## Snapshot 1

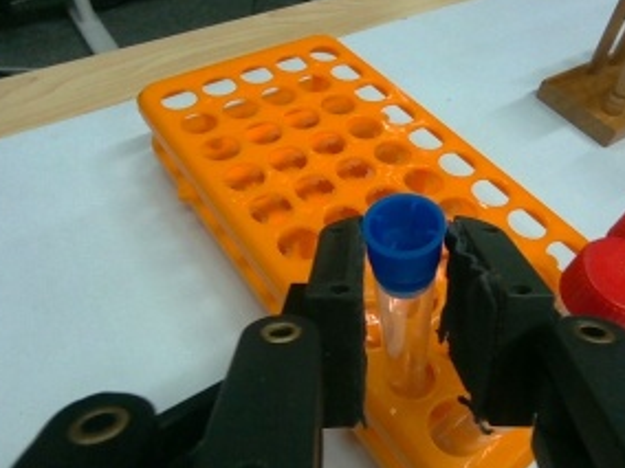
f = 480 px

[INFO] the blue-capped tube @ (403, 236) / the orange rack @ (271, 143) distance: 0.141 m
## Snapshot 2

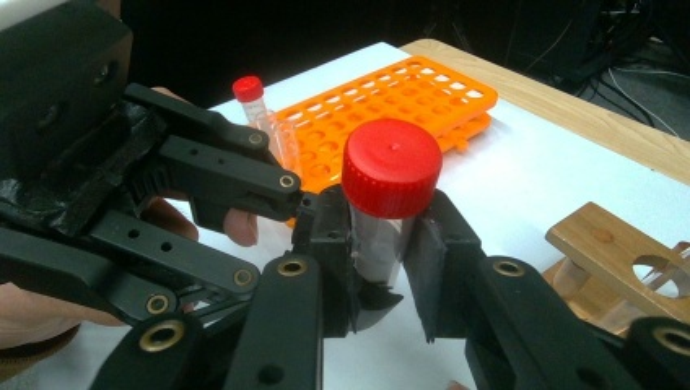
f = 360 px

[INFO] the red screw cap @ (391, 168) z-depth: 0.062 m
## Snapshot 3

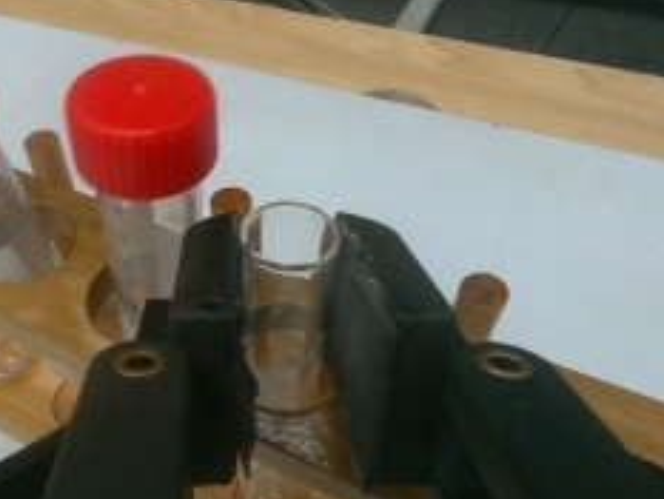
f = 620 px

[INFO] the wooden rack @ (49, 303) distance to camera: 0.111 m
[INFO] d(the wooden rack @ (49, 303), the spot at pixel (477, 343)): 0.078 m
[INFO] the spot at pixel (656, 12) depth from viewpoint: 1.637 m
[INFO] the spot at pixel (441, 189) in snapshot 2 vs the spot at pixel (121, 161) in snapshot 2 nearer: The spot at pixel (121, 161) in snapshot 2
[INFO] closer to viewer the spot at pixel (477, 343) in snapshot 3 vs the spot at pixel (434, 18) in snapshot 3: The spot at pixel (477, 343) in snapshot 3
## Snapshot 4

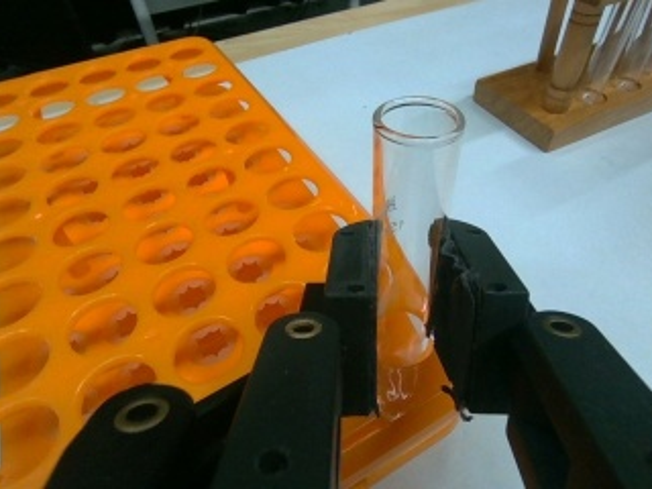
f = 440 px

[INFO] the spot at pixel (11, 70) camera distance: 1.632 m
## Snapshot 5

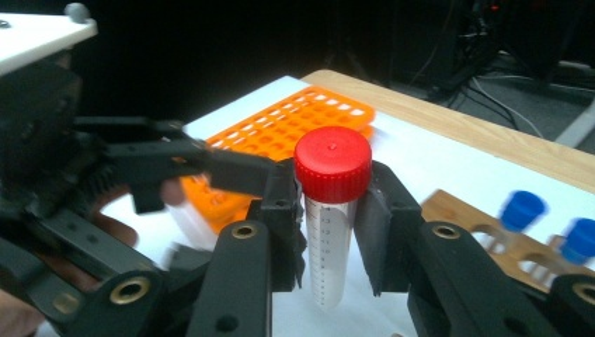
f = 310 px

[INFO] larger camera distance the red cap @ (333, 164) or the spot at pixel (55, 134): The spot at pixel (55, 134)
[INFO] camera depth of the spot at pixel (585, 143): 1.219 m
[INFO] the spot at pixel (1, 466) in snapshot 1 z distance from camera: 0.188 m
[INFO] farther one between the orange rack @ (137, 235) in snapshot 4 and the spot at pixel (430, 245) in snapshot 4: The orange rack @ (137, 235) in snapshot 4
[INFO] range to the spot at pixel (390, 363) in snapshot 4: 0.090 m
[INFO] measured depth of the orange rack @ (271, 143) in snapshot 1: 0.233 m
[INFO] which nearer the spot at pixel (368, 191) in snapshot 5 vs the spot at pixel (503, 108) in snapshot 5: The spot at pixel (368, 191) in snapshot 5
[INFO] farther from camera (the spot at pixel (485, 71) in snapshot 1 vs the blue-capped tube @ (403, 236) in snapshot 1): The spot at pixel (485, 71) in snapshot 1
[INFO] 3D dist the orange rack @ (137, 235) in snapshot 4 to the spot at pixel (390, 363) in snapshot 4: 0.100 m
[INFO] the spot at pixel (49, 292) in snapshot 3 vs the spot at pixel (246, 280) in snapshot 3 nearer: The spot at pixel (246, 280) in snapshot 3
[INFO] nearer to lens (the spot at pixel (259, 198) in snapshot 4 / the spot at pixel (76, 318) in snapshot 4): The spot at pixel (76, 318) in snapshot 4
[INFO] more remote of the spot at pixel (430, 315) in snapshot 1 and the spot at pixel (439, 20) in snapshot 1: The spot at pixel (439, 20) in snapshot 1
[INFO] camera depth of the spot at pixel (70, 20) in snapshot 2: 0.099 m
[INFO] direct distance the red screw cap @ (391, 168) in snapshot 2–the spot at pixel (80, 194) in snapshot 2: 0.094 m
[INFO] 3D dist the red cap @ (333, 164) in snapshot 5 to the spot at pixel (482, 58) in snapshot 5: 2.040 m
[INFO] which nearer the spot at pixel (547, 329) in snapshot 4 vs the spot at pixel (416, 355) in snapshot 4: The spot at pixel (547, 329) in snapshot 4
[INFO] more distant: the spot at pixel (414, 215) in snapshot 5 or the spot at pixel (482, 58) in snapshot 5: The spot at pixel (482, 58) in snapshot 5
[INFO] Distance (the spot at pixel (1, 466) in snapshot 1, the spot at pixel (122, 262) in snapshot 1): 0.096 m
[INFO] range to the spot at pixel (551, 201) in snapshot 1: 0.281 m
